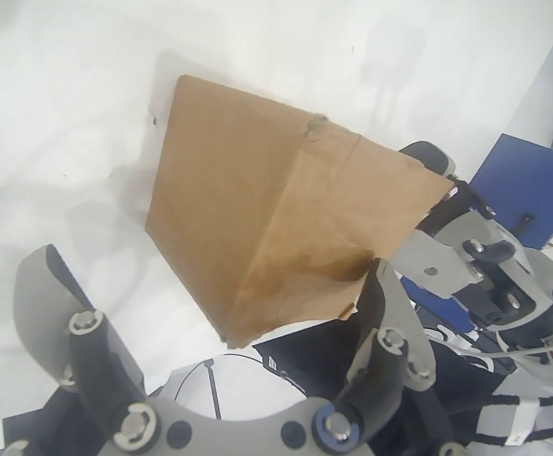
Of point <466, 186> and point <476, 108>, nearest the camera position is point <466, 186>.
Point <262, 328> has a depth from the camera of 10.8 cm.
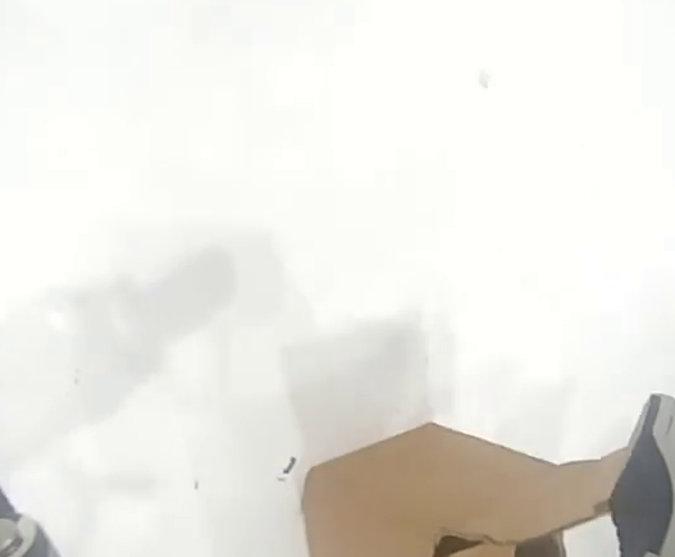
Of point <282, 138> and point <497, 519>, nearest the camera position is point <497, 519>.
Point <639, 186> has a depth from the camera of 40.4 cm.
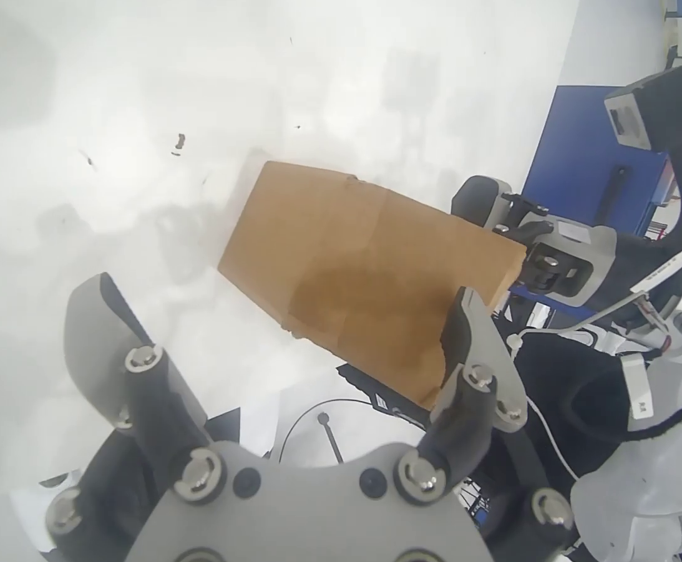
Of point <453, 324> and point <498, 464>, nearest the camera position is point <498, 464>.
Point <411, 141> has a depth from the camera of 27.4 cm.
